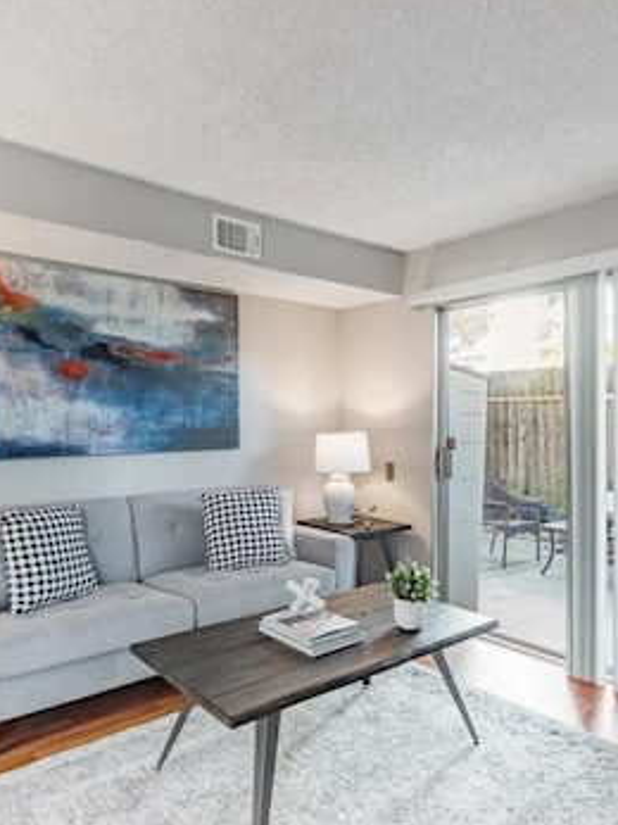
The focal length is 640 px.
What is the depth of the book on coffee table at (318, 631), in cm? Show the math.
Opposite edges: (260, 633), (364, 633)
Actual span ≈ 37.9 cm
Span in pixels = 364 - 260 = 104 px
Distance = focal length * actual span / span in pixels = 640 * 37.9 / 104 = 233.2 cm
